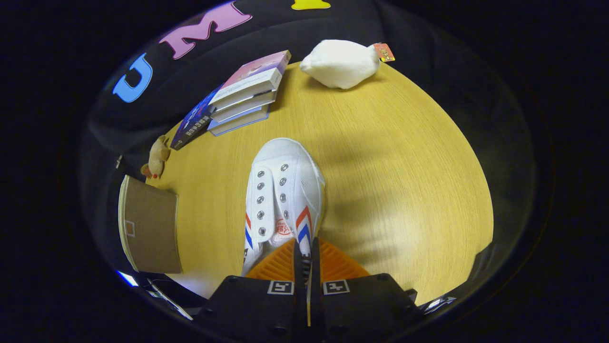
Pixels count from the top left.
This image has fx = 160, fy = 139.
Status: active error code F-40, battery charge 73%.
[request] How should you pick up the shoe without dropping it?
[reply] Grip it firmly by one side of the opening and lift it slowly, keeping it level.
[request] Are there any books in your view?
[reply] Yes, there is a stack of books near the edge of the table.
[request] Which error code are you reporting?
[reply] Error code F-40.
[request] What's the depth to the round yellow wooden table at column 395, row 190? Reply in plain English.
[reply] Around 0.176m.
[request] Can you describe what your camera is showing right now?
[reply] A white sneaker with red and blue stripes sits by your gripper on a wooden tabletop, with some books, a white plush-looking object and a brownish box around it, and colourful letters on a dark background.
